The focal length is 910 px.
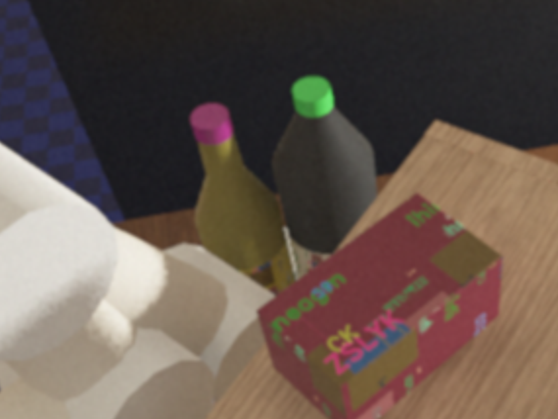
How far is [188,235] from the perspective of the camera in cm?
108.7

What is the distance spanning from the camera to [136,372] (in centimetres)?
59.2

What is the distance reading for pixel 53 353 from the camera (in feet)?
1.864

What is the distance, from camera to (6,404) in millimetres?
602

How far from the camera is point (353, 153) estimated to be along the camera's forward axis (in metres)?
0.778

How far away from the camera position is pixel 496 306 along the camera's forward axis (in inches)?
22.02

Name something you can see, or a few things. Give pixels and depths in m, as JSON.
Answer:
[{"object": "box", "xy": [382, 314], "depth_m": 0.510}, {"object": "bottle", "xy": [237, 208], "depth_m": 0.805}]

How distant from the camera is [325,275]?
0.535 m
